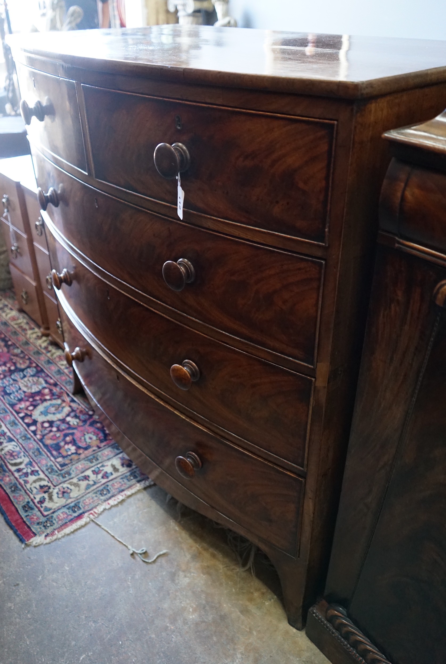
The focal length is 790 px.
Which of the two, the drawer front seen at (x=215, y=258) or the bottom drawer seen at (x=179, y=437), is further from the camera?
The bottom drawer
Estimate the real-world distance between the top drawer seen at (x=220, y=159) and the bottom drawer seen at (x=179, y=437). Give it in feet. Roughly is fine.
2 ft
